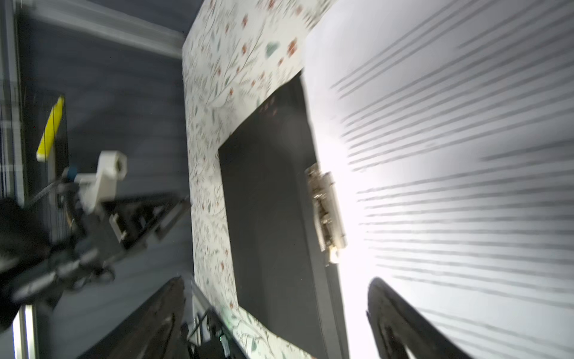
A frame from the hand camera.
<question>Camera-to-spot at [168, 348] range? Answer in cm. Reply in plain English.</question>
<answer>From where the picture was taken, the spot at [168, 348] is about 8.4 cm away.</answer>
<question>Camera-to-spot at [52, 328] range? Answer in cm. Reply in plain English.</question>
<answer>The depth of the spot at [52, 328] is 50.3 cm.</answer>
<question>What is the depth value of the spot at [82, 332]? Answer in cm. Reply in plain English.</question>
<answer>The camera sees the spot at [82, 332] at a depth of 53.8 cm.</answer>
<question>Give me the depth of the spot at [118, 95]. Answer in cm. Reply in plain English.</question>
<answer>The spot at [118, 95] has a depth from the camera of 58.4 cm.</answer>
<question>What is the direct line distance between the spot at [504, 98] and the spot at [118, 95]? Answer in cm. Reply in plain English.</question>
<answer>As the crow flies, the spot at [504, 98] to the spot at [118, 95] is 77.3 cm.</answer>
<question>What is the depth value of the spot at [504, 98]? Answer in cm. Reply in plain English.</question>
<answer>The camera is separated from the spot at [504, 98] by 11.2 cm.</answer>
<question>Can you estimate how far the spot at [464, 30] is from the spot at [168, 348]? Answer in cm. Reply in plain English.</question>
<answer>The spot at [168, 348] and the spot at [464, 30] sit about 22.5 cm from each other.</answer>
